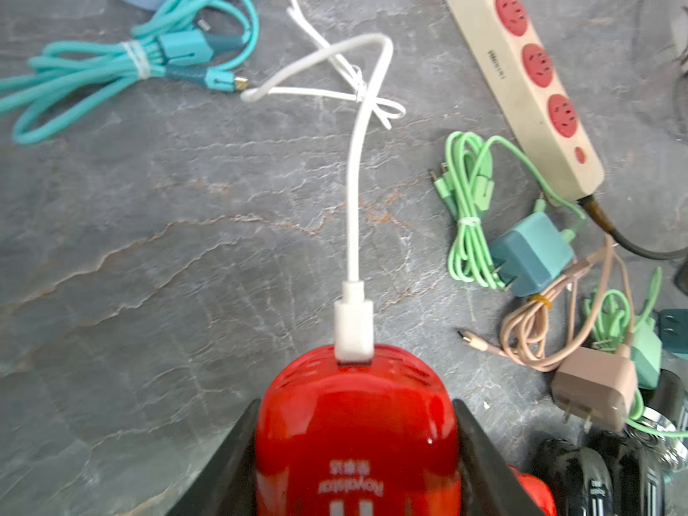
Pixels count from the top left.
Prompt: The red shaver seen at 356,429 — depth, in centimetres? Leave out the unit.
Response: 6.2

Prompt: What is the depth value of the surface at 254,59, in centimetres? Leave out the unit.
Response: 16.9

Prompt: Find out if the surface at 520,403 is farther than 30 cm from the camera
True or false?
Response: false

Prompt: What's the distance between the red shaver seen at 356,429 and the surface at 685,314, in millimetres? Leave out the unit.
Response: 403

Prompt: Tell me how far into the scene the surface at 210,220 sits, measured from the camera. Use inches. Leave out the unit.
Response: 5.8

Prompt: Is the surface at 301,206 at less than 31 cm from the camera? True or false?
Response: true

